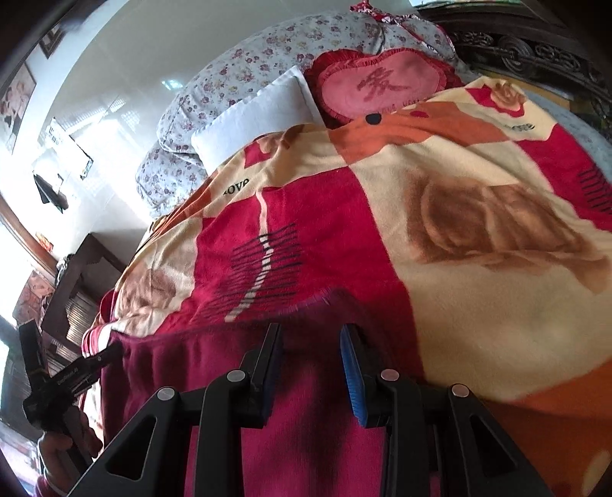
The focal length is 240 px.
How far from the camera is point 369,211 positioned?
21.6cm

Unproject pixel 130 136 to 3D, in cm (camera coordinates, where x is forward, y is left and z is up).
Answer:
(81.9, 93.5, 71.2)

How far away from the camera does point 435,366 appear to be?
106 mm

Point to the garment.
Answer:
(306, 432)

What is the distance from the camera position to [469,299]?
11.4 cm

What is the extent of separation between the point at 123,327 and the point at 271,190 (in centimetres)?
31.4

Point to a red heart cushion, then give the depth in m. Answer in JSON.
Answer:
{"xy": [378, 84], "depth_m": 0.437}

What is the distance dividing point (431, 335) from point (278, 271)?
0.562 ft

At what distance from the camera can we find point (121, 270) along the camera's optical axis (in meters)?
1.473

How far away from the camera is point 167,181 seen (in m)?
0.729

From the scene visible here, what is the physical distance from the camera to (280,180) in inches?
12.35

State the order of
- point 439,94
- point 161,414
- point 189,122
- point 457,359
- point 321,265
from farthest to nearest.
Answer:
point 189,122
point 439,94
point 321,265
point 457,359
point 161,414

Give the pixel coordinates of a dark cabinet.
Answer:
(77, 275)

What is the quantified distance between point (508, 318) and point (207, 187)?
46.6 cm

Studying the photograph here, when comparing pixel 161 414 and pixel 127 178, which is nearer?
pixel 161 414

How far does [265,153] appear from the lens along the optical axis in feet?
1.190

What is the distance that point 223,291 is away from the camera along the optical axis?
0.845 feet

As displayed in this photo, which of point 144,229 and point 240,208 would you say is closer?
point 240,208

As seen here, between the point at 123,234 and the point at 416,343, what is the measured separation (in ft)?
6.006

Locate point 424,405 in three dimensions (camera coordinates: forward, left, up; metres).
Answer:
(0.062, -0.039, -0.044)
